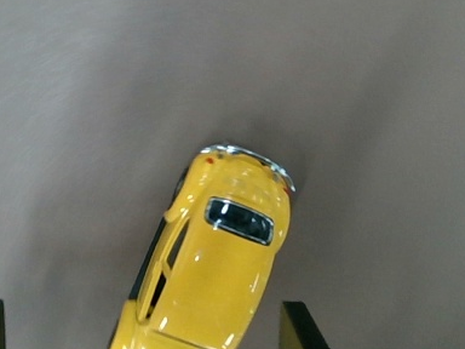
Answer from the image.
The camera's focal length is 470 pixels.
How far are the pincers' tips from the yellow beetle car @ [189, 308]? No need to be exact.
16 mm
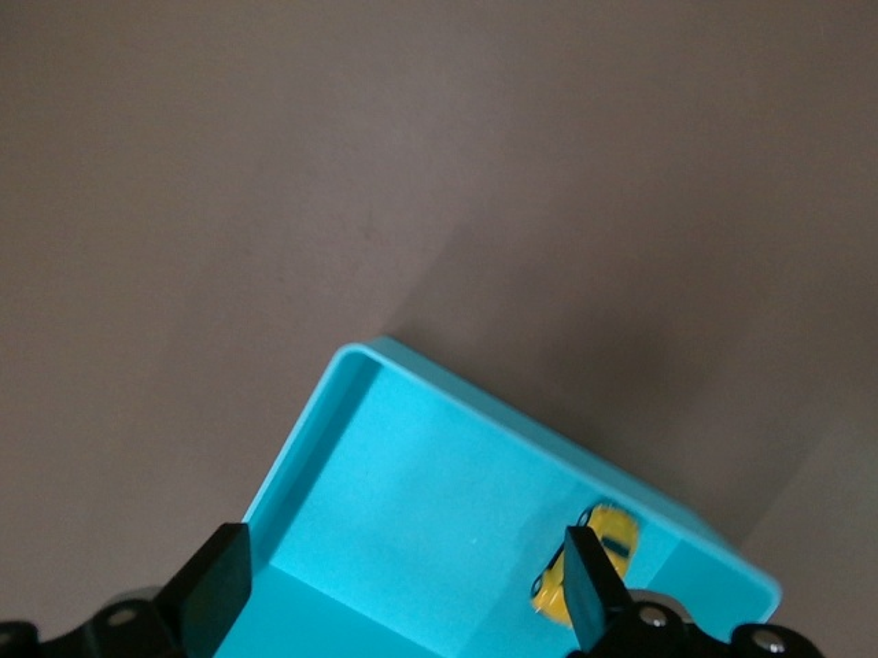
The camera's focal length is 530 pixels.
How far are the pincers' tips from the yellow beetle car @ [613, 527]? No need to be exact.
284 mm
